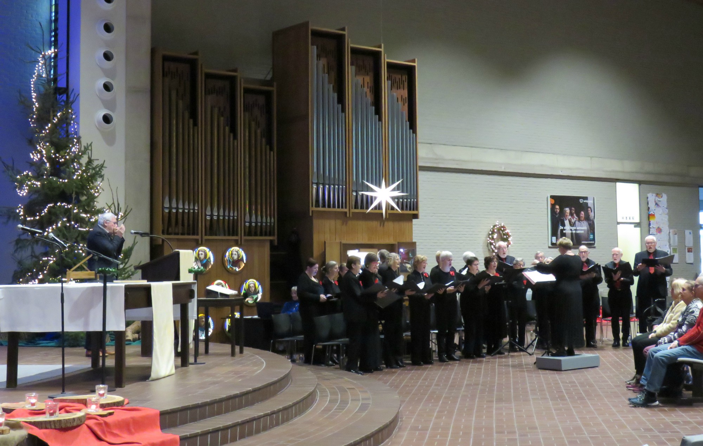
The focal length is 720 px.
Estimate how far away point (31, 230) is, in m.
4.89
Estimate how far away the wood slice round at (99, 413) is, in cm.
413.7
